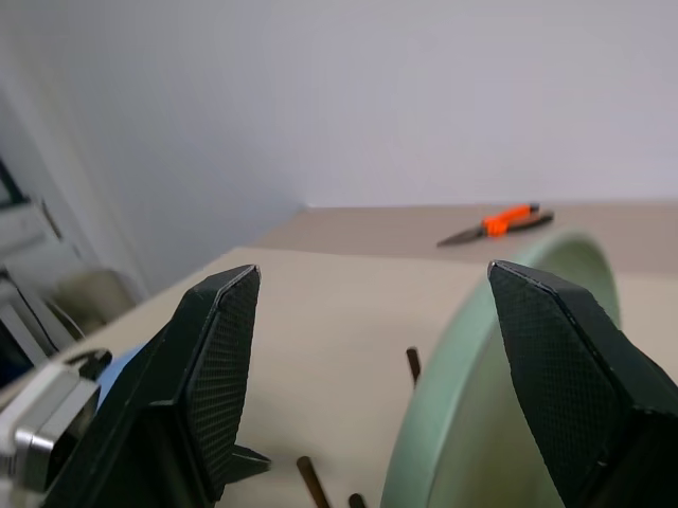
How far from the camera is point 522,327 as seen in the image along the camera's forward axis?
85 millimetres

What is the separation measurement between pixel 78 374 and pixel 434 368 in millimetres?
219

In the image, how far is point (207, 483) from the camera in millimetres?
65

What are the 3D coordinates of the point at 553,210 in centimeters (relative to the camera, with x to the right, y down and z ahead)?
(29.7, -6.0, 56.3)

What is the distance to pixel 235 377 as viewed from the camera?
7.8 cm

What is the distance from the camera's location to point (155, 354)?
0.209 ft

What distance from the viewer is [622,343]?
2.56 inches

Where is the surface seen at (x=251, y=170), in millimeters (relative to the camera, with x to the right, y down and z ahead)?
(-182, -186, 934)

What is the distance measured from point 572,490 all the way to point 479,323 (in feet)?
0.15

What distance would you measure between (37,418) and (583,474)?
0.784ft

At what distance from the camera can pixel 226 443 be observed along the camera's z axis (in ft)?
0.24

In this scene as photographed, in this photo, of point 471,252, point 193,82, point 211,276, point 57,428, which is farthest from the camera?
point 193,82

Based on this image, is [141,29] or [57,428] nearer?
[57,428]

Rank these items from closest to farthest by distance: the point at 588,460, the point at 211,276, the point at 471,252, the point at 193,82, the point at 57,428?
the point at 588,460 < the point at 211,276 < the point at 57,428 < the point at 471,252 < the point at 193,82

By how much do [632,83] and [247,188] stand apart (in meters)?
0.73

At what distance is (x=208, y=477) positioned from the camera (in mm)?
65

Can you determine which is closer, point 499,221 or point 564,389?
point 564,389

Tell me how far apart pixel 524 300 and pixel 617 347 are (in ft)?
0.07

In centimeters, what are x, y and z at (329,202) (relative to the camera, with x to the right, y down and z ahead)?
(-0.7, -10.6, 86.5)

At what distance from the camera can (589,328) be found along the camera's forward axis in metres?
0.07

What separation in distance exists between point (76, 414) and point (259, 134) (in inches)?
29.25

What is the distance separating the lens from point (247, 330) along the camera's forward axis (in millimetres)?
89

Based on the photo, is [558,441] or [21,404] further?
[21,404]
